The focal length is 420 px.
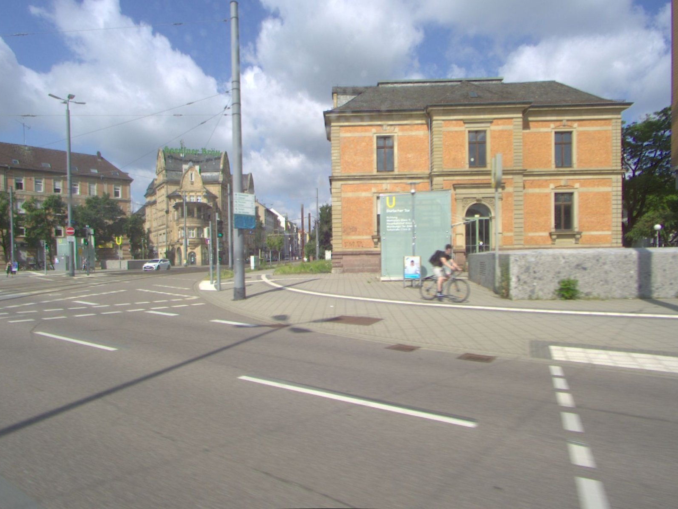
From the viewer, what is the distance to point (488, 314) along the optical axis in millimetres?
10488

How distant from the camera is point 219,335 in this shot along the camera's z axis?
837cm

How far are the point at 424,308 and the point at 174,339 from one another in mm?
6686

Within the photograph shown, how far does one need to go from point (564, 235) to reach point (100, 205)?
208ft

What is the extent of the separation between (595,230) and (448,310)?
928 inches

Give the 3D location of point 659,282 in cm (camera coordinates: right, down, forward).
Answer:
(905, 76, 1202)

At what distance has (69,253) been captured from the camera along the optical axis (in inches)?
2106

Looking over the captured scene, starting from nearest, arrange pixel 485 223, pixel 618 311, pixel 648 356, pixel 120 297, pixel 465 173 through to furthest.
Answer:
pixel 648 356
pixel 618 311
pixel 120 297
pixel 465 173
pixel 485 223

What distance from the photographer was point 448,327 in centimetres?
900

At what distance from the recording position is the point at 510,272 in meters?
12.6

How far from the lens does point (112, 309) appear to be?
1223 centimetres

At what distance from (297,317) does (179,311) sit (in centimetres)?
371

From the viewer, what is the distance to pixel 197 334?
27.8 ft

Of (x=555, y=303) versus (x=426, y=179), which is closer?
(x=555, y=303)

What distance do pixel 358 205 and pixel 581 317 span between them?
20.7 m

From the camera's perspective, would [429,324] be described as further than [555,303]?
No

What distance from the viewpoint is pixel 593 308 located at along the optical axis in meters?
10.8

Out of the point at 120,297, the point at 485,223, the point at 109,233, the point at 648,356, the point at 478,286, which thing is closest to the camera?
the point at 648,356

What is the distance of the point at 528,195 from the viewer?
29.4m

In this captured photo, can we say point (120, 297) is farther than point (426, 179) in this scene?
No

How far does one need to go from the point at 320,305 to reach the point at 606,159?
26.2m

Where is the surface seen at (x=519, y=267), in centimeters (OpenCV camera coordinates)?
(537, 36, 1254)

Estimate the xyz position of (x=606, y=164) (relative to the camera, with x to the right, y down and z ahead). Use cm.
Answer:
(1838, -594, 2930)
